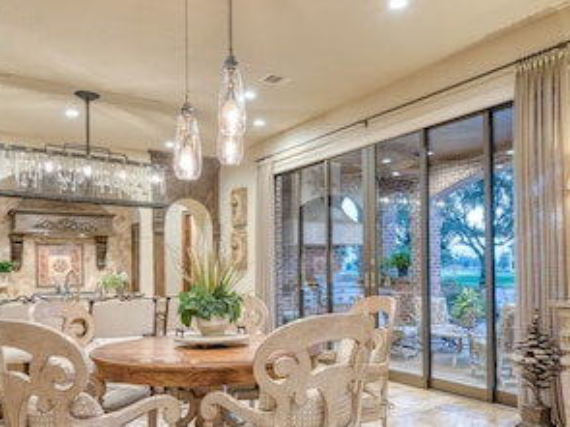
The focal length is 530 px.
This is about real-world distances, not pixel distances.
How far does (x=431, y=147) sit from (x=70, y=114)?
4148 millimetres

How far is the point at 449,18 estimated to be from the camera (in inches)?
155

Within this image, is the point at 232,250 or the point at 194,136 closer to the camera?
the point at 194,136

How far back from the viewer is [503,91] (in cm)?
431

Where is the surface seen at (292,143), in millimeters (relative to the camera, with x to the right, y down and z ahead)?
(112, -856, 6896)

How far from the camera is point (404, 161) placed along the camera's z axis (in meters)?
5.40

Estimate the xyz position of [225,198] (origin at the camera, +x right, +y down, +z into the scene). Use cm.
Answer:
(-92, -20, 832)

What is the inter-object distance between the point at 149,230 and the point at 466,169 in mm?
4981

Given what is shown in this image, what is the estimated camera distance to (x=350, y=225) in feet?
19.9

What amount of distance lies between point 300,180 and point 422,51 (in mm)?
2780

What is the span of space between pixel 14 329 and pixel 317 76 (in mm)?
3918

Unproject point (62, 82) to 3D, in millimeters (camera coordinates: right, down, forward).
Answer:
(-2109, -1218, 5244)

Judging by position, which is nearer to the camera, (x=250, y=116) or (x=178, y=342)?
(x=178, y=342)

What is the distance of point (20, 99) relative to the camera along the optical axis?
228 inches

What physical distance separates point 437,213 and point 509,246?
86 cm

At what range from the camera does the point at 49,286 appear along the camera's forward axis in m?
7.75

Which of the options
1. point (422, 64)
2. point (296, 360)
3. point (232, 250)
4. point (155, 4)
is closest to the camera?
point (296, 360)

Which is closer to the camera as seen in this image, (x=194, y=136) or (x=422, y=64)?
(x=194, y=136)

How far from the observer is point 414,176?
17.4 ft

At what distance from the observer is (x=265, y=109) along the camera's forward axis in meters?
6.21

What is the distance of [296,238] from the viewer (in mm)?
6924

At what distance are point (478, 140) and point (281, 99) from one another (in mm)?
2170

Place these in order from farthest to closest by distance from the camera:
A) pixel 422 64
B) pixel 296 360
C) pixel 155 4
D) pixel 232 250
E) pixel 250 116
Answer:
pixel 232 250, pixel 250 116, pixel 422 64, pixel 155 4, pixel 296 360
